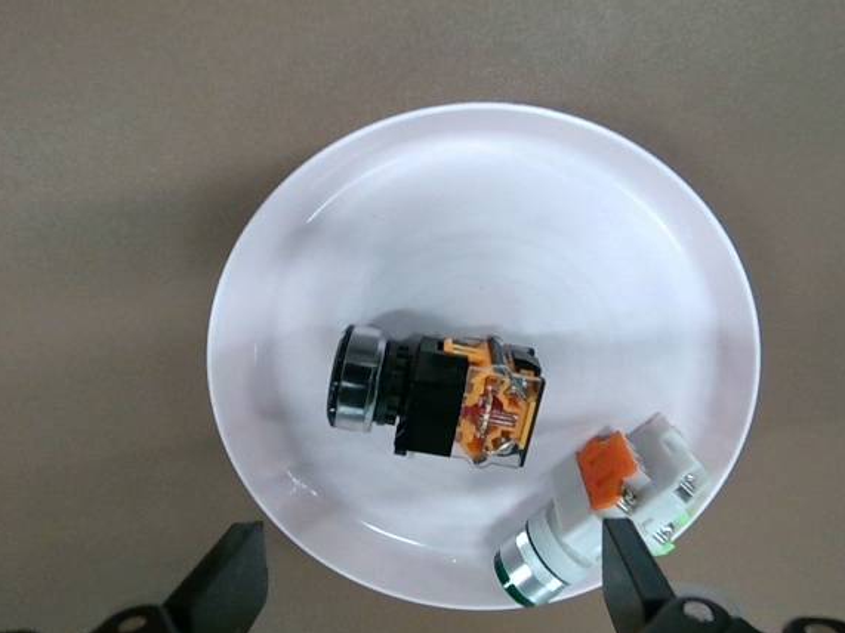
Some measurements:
Edge to edge, the round white plate at <521, 224> spans 18.1 cm.
The camera is separated from the round white plate at <521, 224> by 18.9 cm.
